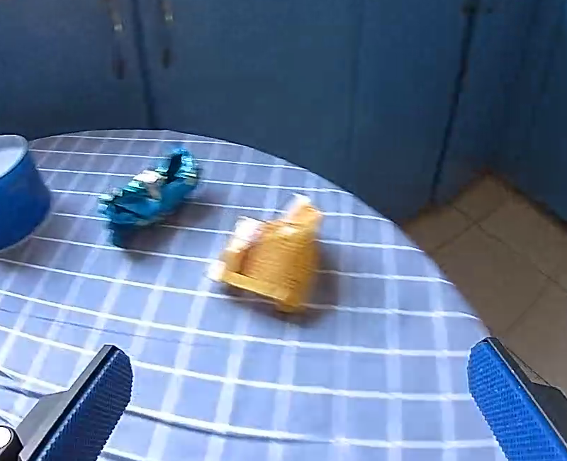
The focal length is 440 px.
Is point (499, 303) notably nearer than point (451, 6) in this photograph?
No

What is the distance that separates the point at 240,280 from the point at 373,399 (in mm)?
93

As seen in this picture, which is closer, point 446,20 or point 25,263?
point 25,263

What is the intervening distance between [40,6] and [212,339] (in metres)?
0.416

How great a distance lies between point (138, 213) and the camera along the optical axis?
0.883ft

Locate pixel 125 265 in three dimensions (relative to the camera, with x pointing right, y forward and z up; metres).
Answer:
(-0.100, 0.264, -0.022)

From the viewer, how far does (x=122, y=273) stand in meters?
0.259

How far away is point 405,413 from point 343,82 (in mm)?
649

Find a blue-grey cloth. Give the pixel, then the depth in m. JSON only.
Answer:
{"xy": [272, 451], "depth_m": 0.181}

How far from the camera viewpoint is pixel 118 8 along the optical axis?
0.443 metres

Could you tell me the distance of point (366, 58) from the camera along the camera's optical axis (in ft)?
2.400

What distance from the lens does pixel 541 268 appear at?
1074 mm

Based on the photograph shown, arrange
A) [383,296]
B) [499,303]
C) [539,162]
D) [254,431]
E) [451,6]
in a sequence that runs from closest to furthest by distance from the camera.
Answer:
1. [254,431]
2. [383,296]
3. [451,6]
4. [499,303]
5. [539,162]

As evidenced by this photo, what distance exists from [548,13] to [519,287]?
2.537 feet

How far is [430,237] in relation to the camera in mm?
1165

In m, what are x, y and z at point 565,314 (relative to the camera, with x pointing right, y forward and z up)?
(0.735, 0.955, -0.223)

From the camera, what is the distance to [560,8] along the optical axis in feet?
2.972

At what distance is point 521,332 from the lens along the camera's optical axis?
3.027 feet
